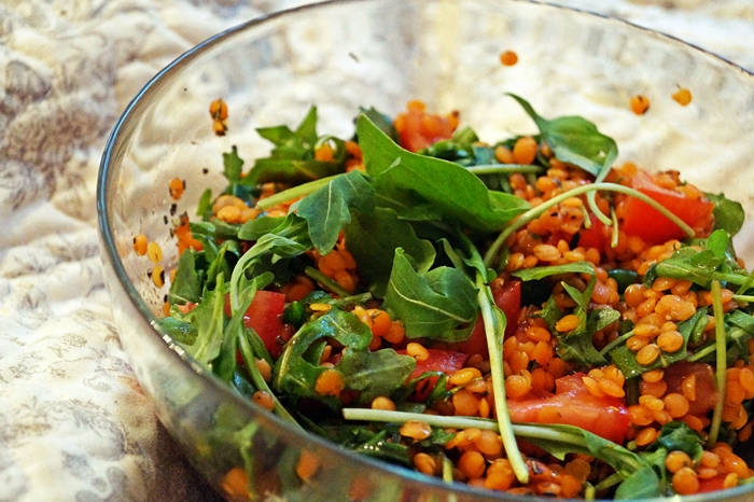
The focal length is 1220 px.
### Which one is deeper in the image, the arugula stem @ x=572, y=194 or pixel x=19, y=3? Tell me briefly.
Ranking pixel x=19, y=3 and the arugula stem @ x=572, y=194 by depth, the farther comes out as pixel x=19, y=3.

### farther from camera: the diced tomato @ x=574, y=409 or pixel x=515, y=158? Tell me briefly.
Depth comparison of the diced tomato @ x=574, y=409 and pixel x=515, y=158: the farther is pixel x=515, y=158.

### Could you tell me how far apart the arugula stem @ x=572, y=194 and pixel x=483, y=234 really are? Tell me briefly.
The Euclidean distance from the arugula stem @ x=572, y=194 to pixel x=483, y=234 measures 2.1 centimetres.

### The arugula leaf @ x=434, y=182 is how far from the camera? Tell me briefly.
The estimated depth of the arugula leaf @ x=434, y=182 from the camera is 25.9 centimetres.

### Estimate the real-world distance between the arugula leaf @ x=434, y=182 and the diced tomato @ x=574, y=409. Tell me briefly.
The distance separating the arugula leaf @ x=434, y=182 and the diced tomato @ x=574, y=409 is roughly 5.7 centimetres.

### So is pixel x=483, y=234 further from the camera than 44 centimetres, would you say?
nope

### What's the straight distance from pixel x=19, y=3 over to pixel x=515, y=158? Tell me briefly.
distance from pixel x=19, y=3 to pixel x=515, y=158 is roughly 13.1 centimetres

